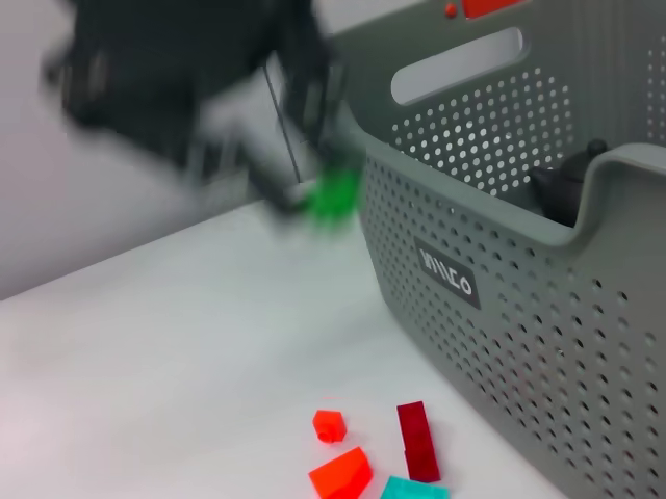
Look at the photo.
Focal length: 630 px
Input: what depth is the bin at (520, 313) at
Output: Roughly 10.1 inches from the viewpoint.
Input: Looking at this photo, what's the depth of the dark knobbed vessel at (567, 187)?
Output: It's about 18.3 inches away.
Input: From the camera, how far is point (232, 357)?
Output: Roughly 18.4 inches from the viewpoint.
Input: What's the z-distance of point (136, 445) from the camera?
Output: I'd say 16.3 inches.
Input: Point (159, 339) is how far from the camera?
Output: Somewhere near 20.3 inches.
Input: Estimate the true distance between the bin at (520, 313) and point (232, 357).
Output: Roughly 10.5 inches in a straight line.
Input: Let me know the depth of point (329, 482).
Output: 12.8 inches or so.
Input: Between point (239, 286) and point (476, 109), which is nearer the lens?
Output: It looks like point (476, 109) is nearer.
